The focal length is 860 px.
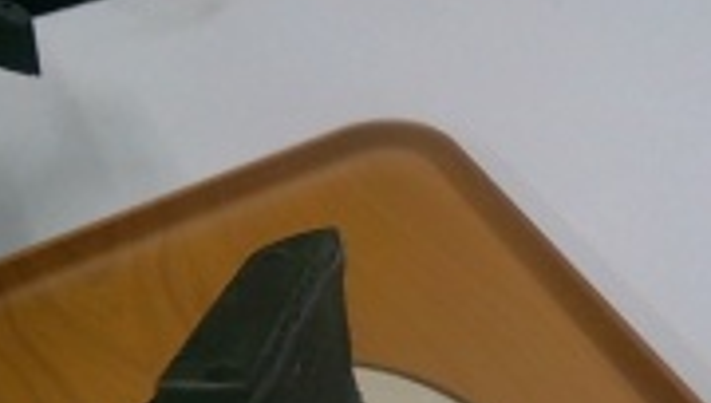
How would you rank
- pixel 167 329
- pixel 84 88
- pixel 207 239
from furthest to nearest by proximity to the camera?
pixel 84 88 → pixel 207 239 → pixel 167 329

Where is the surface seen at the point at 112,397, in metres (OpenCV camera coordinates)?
(-0.073, 0.060, 0.275)

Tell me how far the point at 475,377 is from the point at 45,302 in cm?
15.2

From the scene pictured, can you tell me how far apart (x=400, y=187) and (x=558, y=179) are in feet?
0.197

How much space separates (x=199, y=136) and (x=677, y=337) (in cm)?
21.3

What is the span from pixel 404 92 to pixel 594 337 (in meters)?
0.158

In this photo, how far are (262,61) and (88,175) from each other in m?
0.096

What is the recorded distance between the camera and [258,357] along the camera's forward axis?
75 millimetres

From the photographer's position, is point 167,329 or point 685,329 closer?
point 685,329

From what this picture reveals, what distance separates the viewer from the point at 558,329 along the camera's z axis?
0.263 metres

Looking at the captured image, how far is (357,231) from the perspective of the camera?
1.025 feet

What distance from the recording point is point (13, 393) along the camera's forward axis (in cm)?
28.2

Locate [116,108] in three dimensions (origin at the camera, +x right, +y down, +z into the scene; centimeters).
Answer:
(-10.2, -4.0, 39.7)

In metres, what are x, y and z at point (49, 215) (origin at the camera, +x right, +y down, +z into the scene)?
(-0.115, 0.006, 0.349)

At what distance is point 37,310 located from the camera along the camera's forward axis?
0.309 m

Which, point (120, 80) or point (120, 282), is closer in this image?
point (120, 282)

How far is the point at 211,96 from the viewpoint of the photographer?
0.394m

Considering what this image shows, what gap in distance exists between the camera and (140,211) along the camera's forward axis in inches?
12.71

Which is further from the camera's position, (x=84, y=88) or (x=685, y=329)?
(x=84, y=88)

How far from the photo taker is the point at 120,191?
352 mm

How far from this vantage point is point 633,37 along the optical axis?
38.5cm

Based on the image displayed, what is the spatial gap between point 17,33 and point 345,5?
17.2 cm

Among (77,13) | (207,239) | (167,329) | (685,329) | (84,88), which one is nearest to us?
(685,329)
